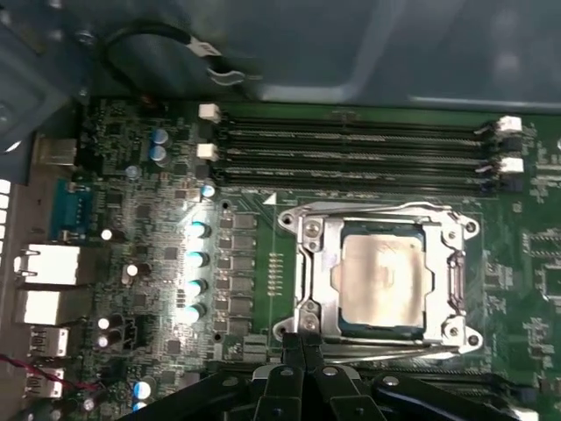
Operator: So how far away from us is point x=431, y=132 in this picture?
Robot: I'd say 18.2 centimetres.
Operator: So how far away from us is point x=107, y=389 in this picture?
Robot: I'd say 16.7 centimetres.
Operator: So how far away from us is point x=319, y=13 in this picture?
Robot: I'd say 12.4 centimetres.
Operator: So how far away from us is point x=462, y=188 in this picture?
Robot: I'd say 17.8 centimetres.
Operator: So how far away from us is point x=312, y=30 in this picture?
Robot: I'd say 13.4 centimetres.
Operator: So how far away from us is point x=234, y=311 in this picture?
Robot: I'd say 17.0 centimetres.
